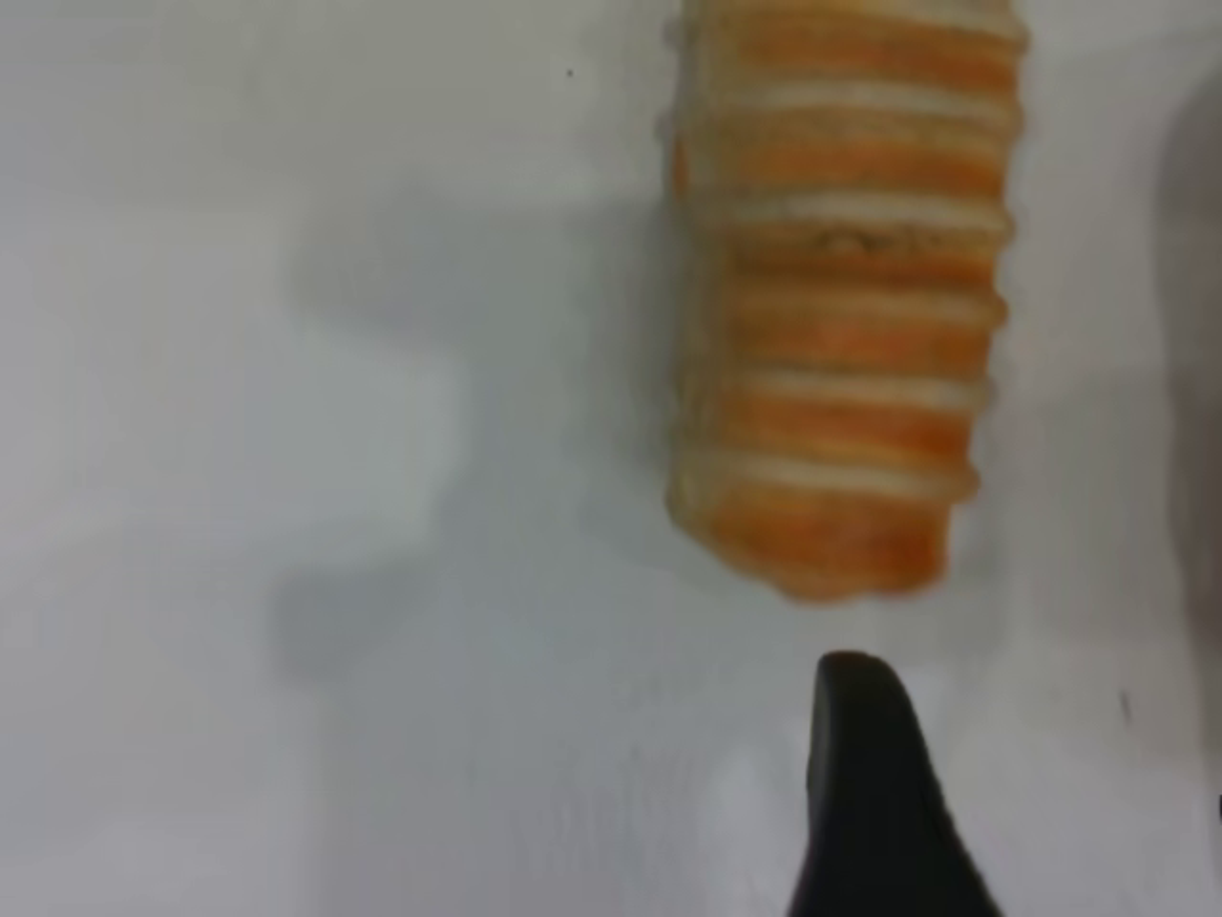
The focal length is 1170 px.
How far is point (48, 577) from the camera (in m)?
0.235
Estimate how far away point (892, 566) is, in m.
0.216
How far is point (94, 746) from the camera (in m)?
0.239
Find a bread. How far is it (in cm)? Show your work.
Location: (850, 128)
Opposite edges: (690, 285), (1004, 306)
Apparent span = sqrt((1004 - 690)^2 + (306 - 285)^2) = 315 px
True span: about 5.8 cm
Distance from the camera = focal length * true span / apparent span = 1170 * 5.8 / 315 = 21.5 cm
